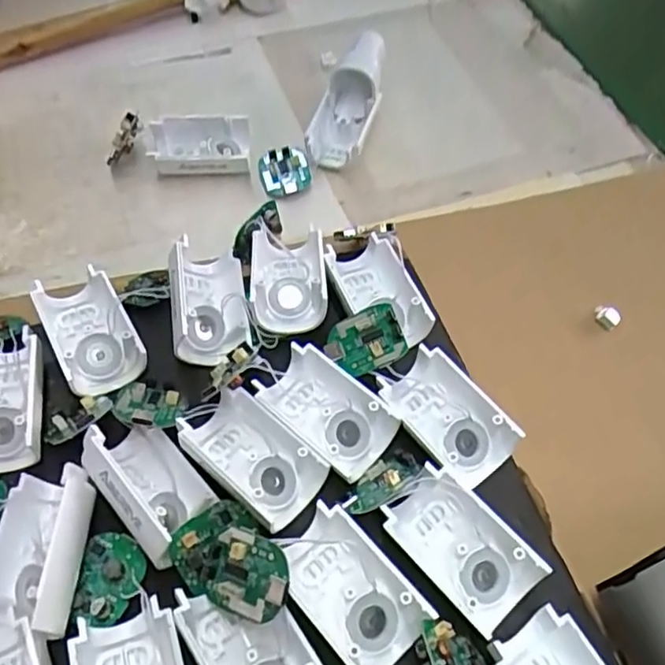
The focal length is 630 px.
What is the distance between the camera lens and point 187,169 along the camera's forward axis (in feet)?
1.22

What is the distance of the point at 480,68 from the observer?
442mm

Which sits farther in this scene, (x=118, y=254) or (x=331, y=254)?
(x=118, y=254)

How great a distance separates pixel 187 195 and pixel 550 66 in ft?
0.89

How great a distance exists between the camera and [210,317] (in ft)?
0.98

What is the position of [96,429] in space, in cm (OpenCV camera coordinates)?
(-9.2, 3.8, 24.8)

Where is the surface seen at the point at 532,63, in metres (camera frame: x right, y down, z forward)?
(0.141, -0.190, 0.447)

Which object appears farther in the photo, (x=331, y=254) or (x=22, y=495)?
(x=331, y=254)

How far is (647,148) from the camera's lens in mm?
405

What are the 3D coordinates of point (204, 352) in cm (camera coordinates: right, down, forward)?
(-5.9, 0.9, 29.3)

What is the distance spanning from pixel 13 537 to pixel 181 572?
0.221 feet

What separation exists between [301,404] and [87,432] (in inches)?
3.50

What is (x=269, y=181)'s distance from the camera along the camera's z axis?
1.239 ft

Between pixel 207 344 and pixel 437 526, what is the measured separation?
5.08 inches

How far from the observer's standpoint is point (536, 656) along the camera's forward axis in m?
0.23

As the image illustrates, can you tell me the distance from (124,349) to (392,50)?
0.878ft

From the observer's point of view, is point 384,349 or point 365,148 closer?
point 384,349

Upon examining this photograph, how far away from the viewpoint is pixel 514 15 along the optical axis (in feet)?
1.59

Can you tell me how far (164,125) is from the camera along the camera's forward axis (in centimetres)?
37.8

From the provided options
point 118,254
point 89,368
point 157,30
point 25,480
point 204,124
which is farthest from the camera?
point 157,30

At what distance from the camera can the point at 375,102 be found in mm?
393

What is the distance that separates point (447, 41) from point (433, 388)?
0.30 metres

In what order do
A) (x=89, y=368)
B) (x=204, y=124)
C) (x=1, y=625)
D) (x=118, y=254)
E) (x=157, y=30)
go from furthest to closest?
(x=157, y=30)
(x=204, y=124)
(x=118, y=254)
(x=89, y=368)
(x=1, y=625)
